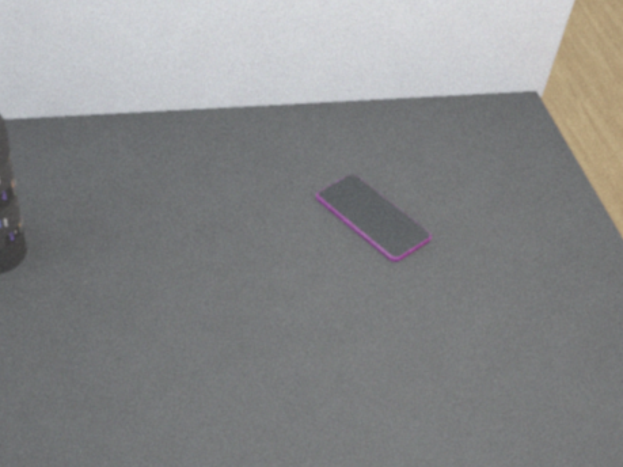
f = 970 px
<question>Could you figure out which of the point at (247, 444) and the point at (193, 235) is farther away?</question>
<answer>The point at (193, 235)</answer>
<question>Along the optical axis, what's the offset from the point at (16, 220) to the point at (367, 186)?</question>
<answer>Approximately 18.3 centimetres</answer>
<question>Check if the point at (27, 152) is closer to camera than the point at (270, 409).</question>
<answer>No</answer>
<question>Give the depth of the point at (380, 245) relative to the camera.</question>
<answer>Approximately 120.5 centimetres</answer>
